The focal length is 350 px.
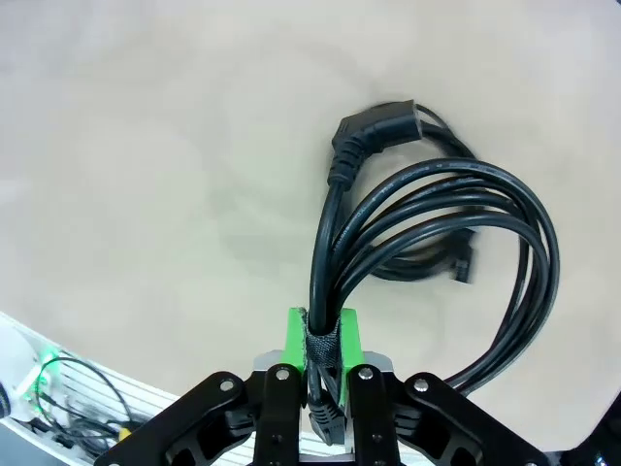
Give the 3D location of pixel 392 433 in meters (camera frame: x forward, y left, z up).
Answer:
(0.081, -0.021, -0.051)

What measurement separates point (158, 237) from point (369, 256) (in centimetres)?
21.7

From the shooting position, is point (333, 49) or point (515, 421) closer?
point (333, 49)

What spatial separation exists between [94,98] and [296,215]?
0.693 ft

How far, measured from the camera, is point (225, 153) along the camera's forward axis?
0.268 meters

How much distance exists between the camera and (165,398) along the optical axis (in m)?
0.518

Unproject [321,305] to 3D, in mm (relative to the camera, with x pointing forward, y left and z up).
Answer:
(138, -4, -26)

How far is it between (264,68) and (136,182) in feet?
0.471

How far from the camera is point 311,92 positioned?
0.840 feet

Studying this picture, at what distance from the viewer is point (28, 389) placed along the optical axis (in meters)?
0.442

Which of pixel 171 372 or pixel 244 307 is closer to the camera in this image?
pixel 244 307

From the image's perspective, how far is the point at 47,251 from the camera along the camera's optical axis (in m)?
0.289

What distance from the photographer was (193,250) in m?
0.290

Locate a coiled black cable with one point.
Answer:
(440, 209)

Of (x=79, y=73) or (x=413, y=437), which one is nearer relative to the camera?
(x=413, y=437)

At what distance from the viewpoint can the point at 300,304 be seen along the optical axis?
0.305 m

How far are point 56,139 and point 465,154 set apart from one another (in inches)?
14.28

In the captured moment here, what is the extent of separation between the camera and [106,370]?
50.4cm
